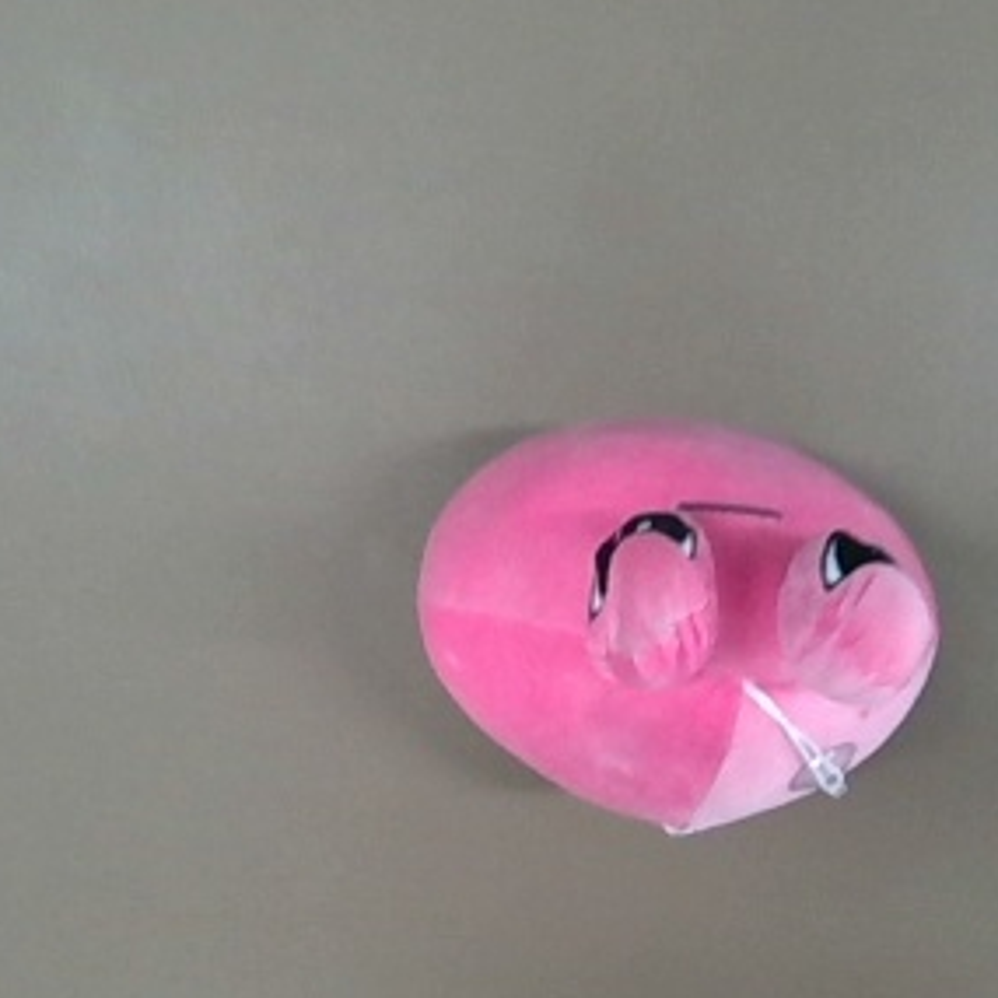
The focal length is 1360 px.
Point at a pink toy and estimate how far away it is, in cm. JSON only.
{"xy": [674, 611], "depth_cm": 41.3}
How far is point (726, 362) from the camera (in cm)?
56.4
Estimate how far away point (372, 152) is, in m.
0.546
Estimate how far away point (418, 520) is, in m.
0.571
